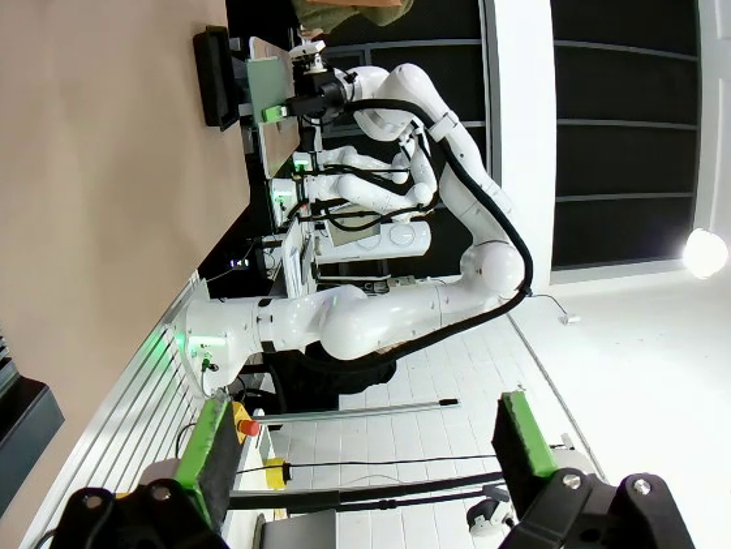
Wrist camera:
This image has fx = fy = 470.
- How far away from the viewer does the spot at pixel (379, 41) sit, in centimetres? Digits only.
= 432.9
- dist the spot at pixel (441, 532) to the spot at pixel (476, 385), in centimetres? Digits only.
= 152.7
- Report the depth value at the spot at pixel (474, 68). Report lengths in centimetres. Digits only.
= 442.0
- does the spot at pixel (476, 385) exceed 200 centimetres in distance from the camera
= Yes
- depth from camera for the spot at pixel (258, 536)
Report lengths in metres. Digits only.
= 1.099
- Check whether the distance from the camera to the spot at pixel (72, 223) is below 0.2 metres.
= No
